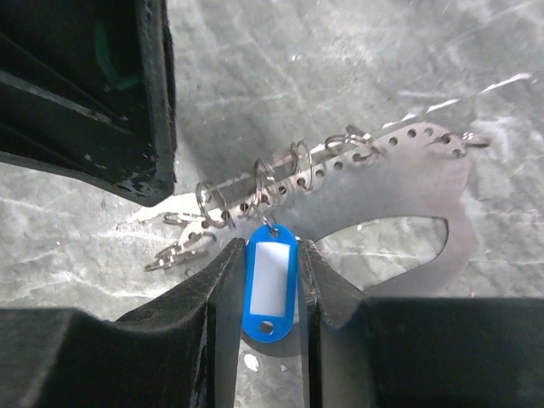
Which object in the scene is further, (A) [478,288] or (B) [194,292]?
(A) [478,288]

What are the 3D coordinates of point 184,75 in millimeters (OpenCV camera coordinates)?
(-45, -66, 189)

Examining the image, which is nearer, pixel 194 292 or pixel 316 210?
pixel 194 292

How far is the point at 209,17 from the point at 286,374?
18.2 cm

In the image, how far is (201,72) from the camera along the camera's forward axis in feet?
0.620

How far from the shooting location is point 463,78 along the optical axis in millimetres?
183

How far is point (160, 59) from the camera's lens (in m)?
0.084

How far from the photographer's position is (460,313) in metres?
0.033

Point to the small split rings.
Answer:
(264, 188)

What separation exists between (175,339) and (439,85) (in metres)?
0.181

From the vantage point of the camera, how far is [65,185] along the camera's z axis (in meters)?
0.186

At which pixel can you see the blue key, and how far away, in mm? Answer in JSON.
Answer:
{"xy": [269, 285], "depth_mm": 147}

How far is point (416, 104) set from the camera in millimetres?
183

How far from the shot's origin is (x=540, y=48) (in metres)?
0.184

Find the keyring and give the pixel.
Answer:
[396,191]

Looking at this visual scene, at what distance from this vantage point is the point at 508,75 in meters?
0.183

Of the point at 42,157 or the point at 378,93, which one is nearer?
the point at 42,157

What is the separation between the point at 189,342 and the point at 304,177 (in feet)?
0.417

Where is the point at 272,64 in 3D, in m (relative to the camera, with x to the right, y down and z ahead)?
(0.000, -0.071, 0.188)

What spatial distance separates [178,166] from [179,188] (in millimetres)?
11
